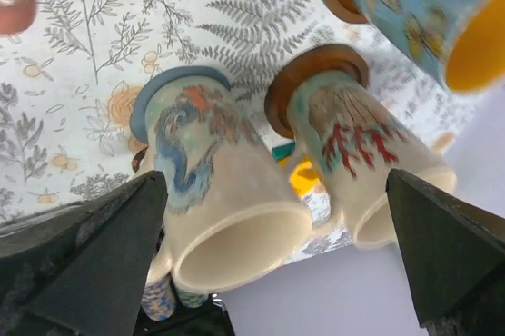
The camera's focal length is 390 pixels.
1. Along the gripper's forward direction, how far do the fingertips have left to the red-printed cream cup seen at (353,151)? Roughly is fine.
Roughly 10 centimeters.
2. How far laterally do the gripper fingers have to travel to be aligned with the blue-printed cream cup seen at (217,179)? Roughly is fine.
Left by 3 centimeters.
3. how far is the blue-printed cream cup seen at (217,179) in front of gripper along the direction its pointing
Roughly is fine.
Roughly 4 centimeters.
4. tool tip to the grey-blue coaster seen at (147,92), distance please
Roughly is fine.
Roughly 19 centimeters.
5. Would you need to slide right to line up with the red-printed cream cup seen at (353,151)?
Yes.
